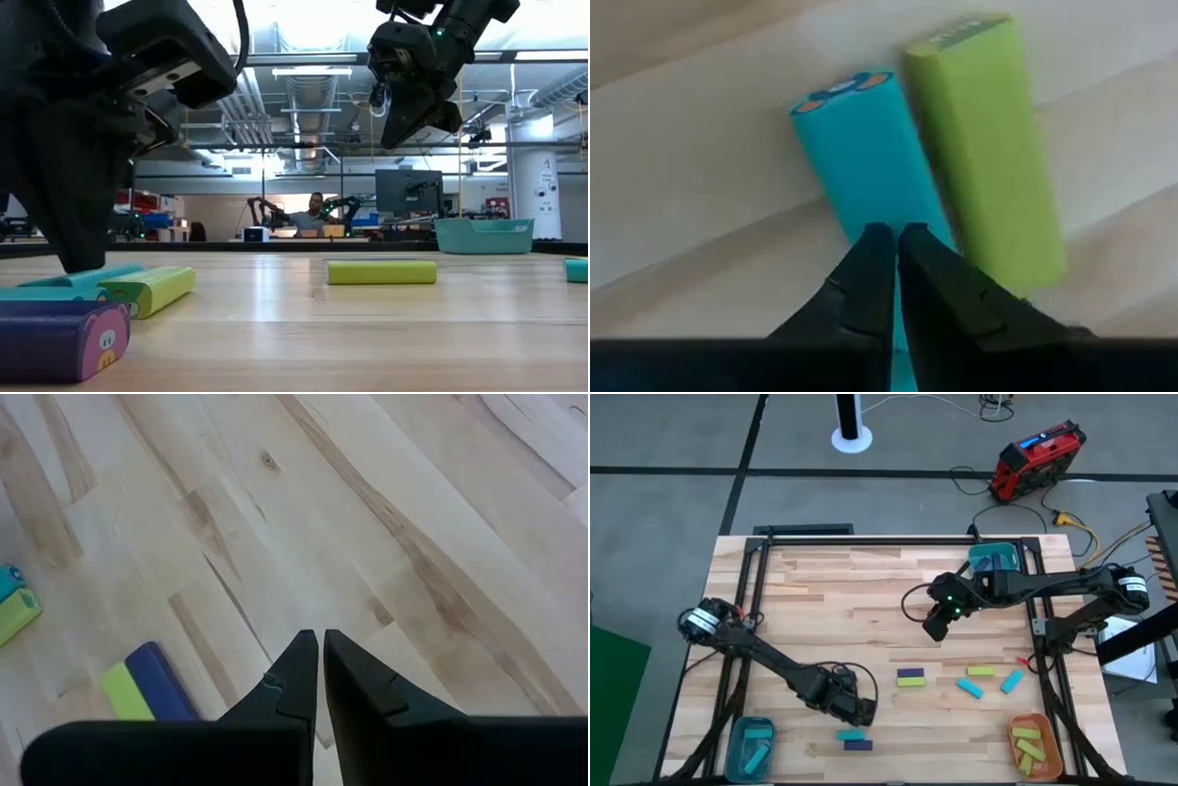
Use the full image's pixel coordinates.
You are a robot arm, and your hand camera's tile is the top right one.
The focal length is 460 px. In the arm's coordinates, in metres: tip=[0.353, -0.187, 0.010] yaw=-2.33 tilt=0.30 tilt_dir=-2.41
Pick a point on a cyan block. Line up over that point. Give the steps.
Cyan block: at (871, 165)
Where the gripper would land: (871, 208)
Error right in the image ~ -0.005 m
Error up in the image ~ 0.019 m
Image right, in the arm's axes = (cos(yaw), sin(yaw)) = (cos(-2.33), sin(-2.33)) = (-0.688, -0.725)
Image up, in the arm's axes = (-sin(yaw), cos(yaw)) = (0.725, -0.688)
Move = error right * image right + error up * image up = -0.005 * (-0.688, -0.725) + 0.019 * (0.725, -0.688) = (0.017, -0.009) m
Goal = tip + move = (0.353, -0.187) + (0.017, -0.009) = (0.370, -0.196) m
Distance to move = sqrt(0.017**2 + (-0.009)**2) = 0.019 m
Lined up already (within 0.02 m)? 0.019 < 0.02, so yes
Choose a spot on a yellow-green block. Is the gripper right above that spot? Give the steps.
Yellow-green block: at (985, 145)
Where the gripper would land: (871, 208)
Error right in the image ~ 0.024 m
Error up in the image ~ 0.020 m
Image right, in the arm's axes = (cos(yaw), sin(yaw)) = (cos(-2.33), sin(-2.33)) = (-0.688, -0.725)
Image up, in the arm's axes = (-sin(yaw), cos(yaw)) = (0.725, -0.688)
Move = error right * image right + error up * image up = 0.024 * (-0.688, -0.725) + 0.020 * (0.725, -0.688) = (-0.002, -0.031) m
Goal = tip + move = (0.353, -0.187) + (-0.002, -0.031) = (0.351, -0.218) m
Distance to move = sqrt((-0.002)**2 + (-0.031)**2) = 0.031 m
Lined up (within 0.02 m)? 0.031 >= 0.02, so no
